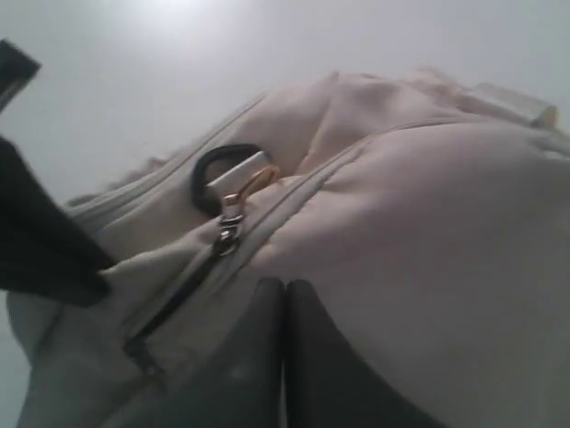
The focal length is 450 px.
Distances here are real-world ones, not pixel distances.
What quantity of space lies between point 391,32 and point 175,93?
251mm

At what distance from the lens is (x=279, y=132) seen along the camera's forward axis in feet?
0.789

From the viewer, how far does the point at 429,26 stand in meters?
0.506

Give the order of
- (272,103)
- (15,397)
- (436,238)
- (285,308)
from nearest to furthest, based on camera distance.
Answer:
(285,308), (436,238), (272,103), (15,397)

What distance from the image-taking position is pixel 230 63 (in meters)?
0.504

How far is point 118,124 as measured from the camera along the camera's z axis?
18.66 inches

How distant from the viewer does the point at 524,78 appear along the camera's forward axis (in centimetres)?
46.0

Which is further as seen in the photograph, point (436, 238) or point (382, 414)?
point (436, 238)

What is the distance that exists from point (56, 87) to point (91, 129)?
0.081 meters

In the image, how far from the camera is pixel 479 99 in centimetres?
25.8

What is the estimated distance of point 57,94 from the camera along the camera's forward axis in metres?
0.500

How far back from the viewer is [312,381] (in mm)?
74

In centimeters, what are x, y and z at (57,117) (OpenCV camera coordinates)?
(-24.3, -10.3, 48.4)

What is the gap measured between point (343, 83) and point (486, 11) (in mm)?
366

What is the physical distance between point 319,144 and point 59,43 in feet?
1.481

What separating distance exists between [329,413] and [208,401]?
1.7 cm

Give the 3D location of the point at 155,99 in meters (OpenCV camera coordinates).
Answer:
(-0.140, -0.123, 0.486)

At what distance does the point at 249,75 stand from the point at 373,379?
17.97 inches

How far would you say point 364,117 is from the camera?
235 mm

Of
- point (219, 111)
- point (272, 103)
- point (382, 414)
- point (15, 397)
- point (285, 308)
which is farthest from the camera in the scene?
point (219, 111)

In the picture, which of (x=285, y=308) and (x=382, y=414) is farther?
(x=285, y=308)

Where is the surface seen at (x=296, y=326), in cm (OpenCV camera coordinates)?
(0.2, 2.3, 9.3)

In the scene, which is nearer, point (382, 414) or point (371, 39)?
point (382, 414)
